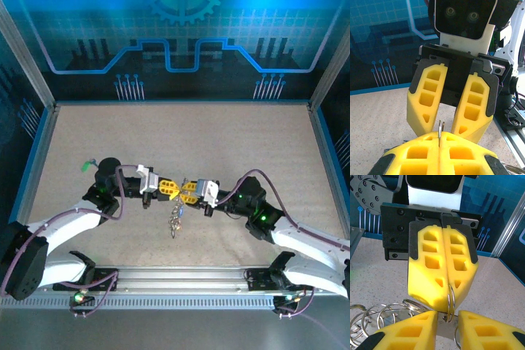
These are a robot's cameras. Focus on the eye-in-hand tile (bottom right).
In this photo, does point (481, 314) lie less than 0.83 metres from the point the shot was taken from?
Yes.

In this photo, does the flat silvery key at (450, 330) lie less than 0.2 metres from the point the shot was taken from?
Yes.

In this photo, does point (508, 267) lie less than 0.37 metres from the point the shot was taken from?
No.

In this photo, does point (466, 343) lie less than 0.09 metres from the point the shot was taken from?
Yes.

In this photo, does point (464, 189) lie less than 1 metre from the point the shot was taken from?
Yes.

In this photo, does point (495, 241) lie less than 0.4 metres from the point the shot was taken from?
No.

